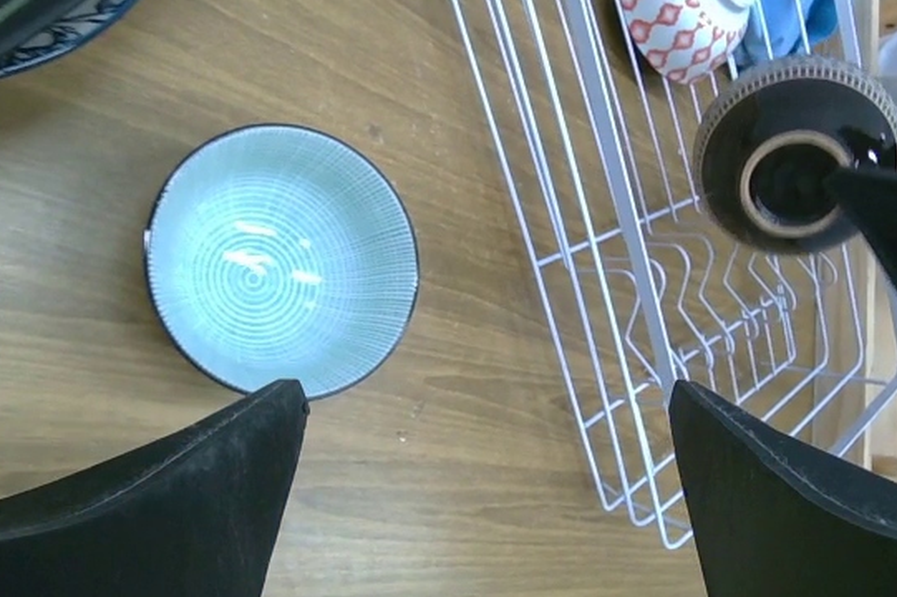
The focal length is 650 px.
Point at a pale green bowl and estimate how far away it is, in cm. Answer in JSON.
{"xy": [282, 261], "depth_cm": 30.2}
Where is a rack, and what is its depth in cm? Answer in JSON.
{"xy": [642, 289], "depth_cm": 33.2}
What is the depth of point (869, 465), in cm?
67.5
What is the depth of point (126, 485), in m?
0.09
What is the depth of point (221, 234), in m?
0.28
